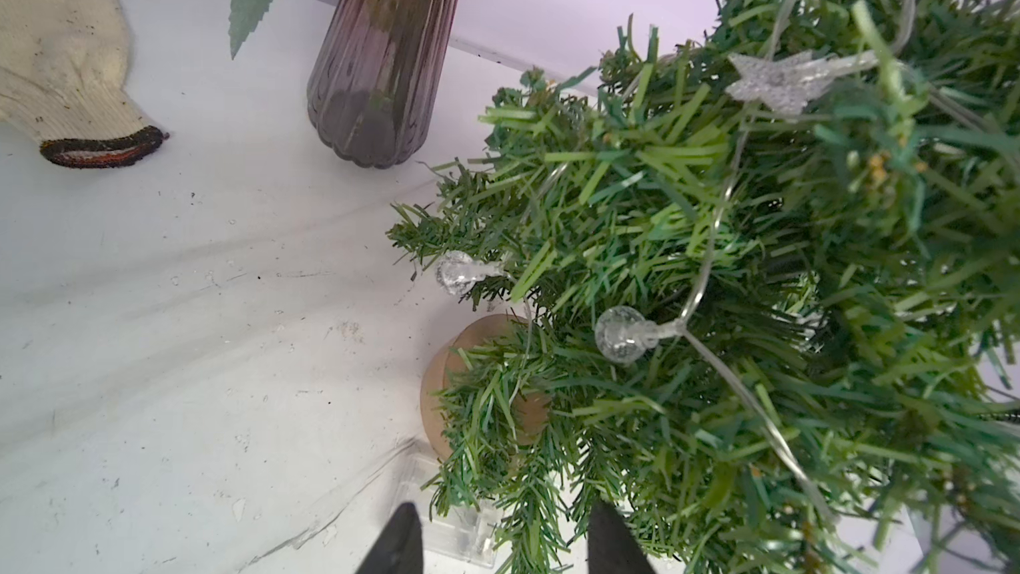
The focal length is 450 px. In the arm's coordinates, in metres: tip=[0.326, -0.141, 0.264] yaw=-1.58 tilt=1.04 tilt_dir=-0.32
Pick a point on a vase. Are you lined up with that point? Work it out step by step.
Vase: at (378, 68)
Where the gripper would land if it went straight down: (333, 531)
Gap right in the image ≈ -0.033 m (measured parallel to the ground, though from here the point appears right of the landing spot)
Gap up in the image ≈ 0.266 m
Image right, in the arm's axes = (cos(yaw), sin(yaw)) = (cos(-1.58), sin(-1.58)) = (-0.009, -1.000)
Image up, in the arm's axes = (-sin(yaw), cos(yaw)) = (1.000, -0.009)
Move = gap right × image right + gap up × image up = -0.033 × (-0.009, -1.000) + 0.266 × (1.000, -0.009) = (0.266, 0.031) m
Goal = tip + move = (0.326, -0.141) + (0.266, 0.031) = (0.592, -0.110) m
Length of the move = √(0.266² + 0.031²) = 0.268 m
Lined up (within 0.02 m)? 0.268 ≥ 0.02, so no
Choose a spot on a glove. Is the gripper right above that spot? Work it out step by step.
Glove: at (23, 59)
Where the gripper would land if it went straight down: (333, 531)
Gap right in the image ≈ -0.243 m
Gap up in the image ≈ 0.257 m
Image right, in the arm's axes = (cos(yaw), sin(yaw)) = (cos(-1.58), sin(-1.58)) = (-0.009, -1.000)
Image up, in the arm's axes = (-sin(yaw), cos(yaw)) = (1.000, -0.009)
Move = gap right × image right + gap up × image up = -0.243 × (-0.009, -1.000) + 0.257 × (1.000, -0.009) = (0.259, 0.241) m
Goal = tip + move = (0.326, -0.141) + (0.259, 0.241) = (0.585, 0.100) m
Length of the move = √(0.259² + 0.241²) = 0.354 m
Lined up (within 0.02 m)? 0.354 ≥ 0.02, so no
